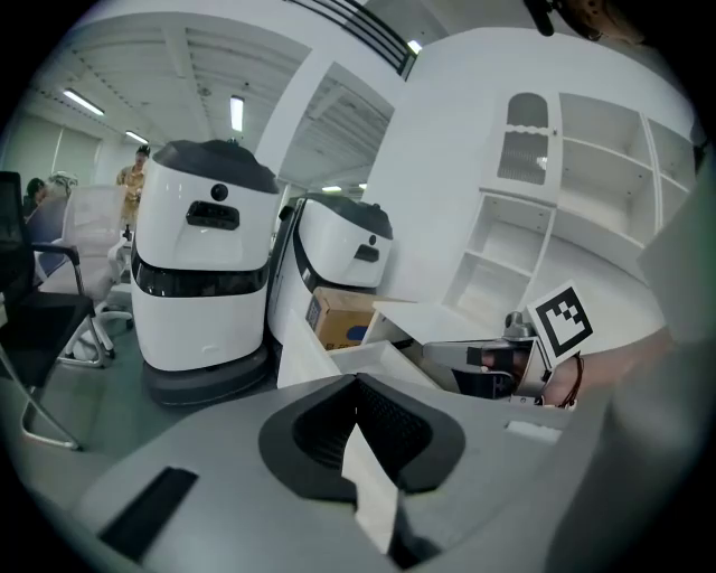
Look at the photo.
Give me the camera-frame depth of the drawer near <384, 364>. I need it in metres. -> 0.484 m.
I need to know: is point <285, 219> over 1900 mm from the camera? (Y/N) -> N.
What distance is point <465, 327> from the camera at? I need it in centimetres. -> 50.6 cm.
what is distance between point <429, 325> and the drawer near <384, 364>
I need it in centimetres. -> 18.6 cm.
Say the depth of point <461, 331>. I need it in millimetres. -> 457 mm.
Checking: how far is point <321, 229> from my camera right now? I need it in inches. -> 28.8 in.
